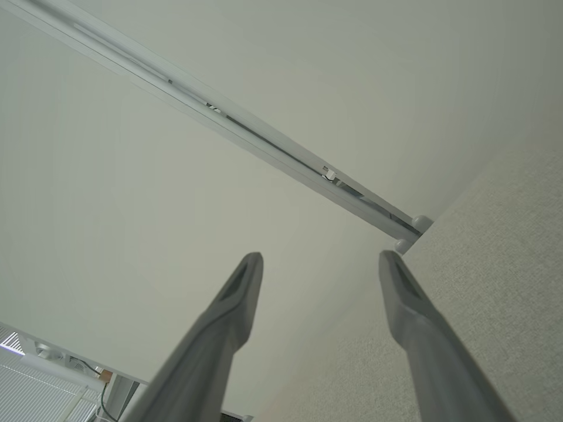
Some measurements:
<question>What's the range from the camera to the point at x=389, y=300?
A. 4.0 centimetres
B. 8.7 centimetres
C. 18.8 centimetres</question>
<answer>B</answer>
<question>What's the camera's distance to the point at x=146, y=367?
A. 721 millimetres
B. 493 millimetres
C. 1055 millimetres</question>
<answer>C</answer>
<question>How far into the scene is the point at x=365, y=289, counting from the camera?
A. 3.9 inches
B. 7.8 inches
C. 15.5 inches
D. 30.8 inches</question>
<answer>D</answer>
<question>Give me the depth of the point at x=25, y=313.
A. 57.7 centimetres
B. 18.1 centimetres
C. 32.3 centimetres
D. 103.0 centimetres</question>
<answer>D</answer>
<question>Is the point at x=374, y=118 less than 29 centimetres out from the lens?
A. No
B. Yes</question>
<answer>A</answer>
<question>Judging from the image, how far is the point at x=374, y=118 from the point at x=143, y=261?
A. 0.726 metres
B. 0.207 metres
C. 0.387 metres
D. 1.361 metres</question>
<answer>A</answer>
